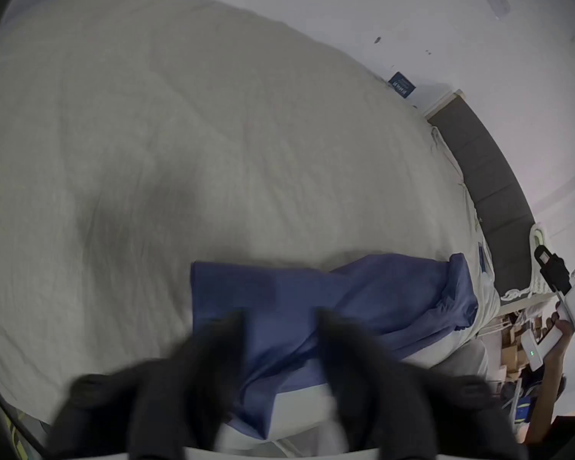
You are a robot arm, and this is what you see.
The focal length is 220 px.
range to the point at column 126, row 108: 18 centimetres
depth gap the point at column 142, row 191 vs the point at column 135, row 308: 3 centimetres
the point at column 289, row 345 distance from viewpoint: 18 centimetres
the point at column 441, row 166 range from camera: 73 centimetres
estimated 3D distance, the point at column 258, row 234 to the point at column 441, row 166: 89 centimetres
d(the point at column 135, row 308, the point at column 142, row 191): 10 centimetres
